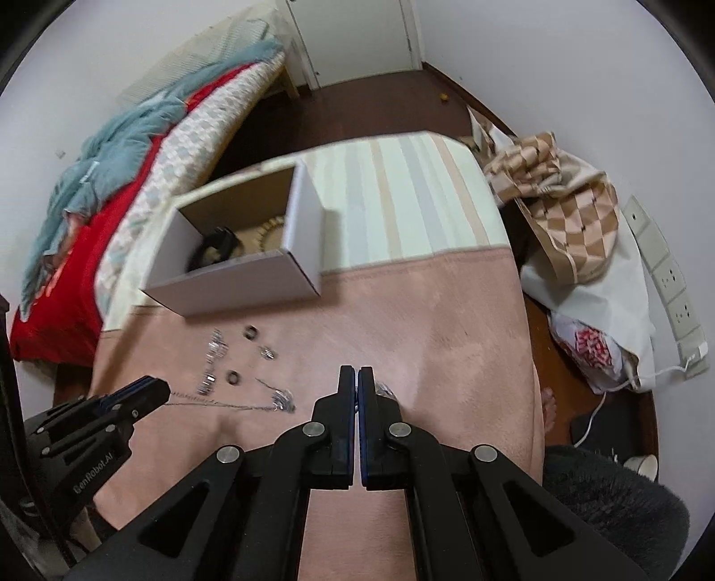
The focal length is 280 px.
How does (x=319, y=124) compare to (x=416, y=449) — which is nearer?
(x=416, y=449)

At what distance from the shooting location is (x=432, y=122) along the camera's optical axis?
3.674 feet

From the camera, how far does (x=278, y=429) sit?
0.201 m

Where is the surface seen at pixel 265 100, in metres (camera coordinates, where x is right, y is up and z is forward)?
(-0.748, 1.678, 1.731)

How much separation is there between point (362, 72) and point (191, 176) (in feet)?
6.308

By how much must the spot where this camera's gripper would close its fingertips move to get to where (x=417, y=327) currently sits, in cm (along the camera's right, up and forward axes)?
(4.8, 1.7, 8.6)

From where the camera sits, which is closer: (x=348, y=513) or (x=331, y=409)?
(x=331, y=409)

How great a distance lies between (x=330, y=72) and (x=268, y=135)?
0.875m

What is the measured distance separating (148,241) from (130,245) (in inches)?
2.83

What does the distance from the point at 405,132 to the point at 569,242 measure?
3.171 ft

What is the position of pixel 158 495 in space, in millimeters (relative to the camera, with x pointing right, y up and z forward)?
(-213, -208, 184)

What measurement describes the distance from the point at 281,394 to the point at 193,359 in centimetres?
11.5

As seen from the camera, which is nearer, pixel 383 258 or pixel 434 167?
pixel 383 258

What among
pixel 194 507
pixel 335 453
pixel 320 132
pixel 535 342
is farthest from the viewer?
pixel 320 132

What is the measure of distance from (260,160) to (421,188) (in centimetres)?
130.6

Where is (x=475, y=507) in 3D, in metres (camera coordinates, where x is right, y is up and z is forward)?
(0.032, -0.055, 0.054)

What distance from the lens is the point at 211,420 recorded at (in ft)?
0.705

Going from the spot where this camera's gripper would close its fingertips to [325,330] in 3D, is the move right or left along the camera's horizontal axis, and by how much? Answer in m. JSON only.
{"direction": "left", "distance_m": 0.027}

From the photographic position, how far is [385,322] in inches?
8.81

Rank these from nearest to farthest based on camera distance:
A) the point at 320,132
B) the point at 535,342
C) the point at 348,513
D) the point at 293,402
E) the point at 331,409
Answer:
the point at 331,409, the point at 348,513, the point at 293,402, the point at 535,342, the point at 320,132

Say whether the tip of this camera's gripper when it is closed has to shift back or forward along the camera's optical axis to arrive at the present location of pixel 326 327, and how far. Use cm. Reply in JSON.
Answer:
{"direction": "forward", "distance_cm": 10.4}

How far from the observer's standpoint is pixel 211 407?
0.221m

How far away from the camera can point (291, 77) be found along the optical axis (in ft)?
5.109

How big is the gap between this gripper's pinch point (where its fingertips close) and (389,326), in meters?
0.098

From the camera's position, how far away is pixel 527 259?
1.933 feet

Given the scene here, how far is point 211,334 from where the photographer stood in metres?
0.258

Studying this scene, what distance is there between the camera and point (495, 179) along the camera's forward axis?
50.8cm
